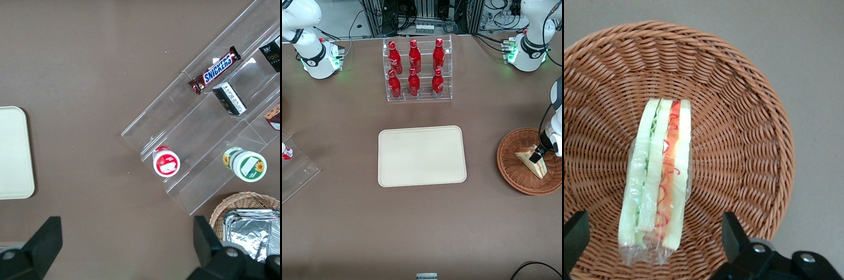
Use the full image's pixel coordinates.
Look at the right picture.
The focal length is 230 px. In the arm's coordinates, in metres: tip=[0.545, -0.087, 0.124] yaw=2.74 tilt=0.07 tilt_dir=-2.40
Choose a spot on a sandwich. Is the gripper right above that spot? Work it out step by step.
Sandwich: pixel (658, 181)
Spot straight below the gripper: (657, 212)
Offset right in the picture: about 0.001 m
Offset up in the picture: about 0.019 m
Picture right, in the arm's axes = (cos(yaw), sin(yaw)) = (cos(2.74), sin(2.74)) = (-0.920, 0.391)
Picture up, in the arm's axes = (-sin(yaw), cos(yaw)) = (-0.391, -0.920)
Move = offset right * picture right + offset up * picture up = 0.001 * (-0.920, 0.391) + 0.019 * (-0.391, -0.920) = (-0.008, -0.017) m
New position = tip + move = (0.545, -0.087) + (-0.008, -0.017) = (0.537, -0.104) m
Distance to move = sqrt((-0.008)^2 + (-0.017)^2) = 0.019 m
Lined up (within 0.02 m)? 0.019 < 0.02, so yes
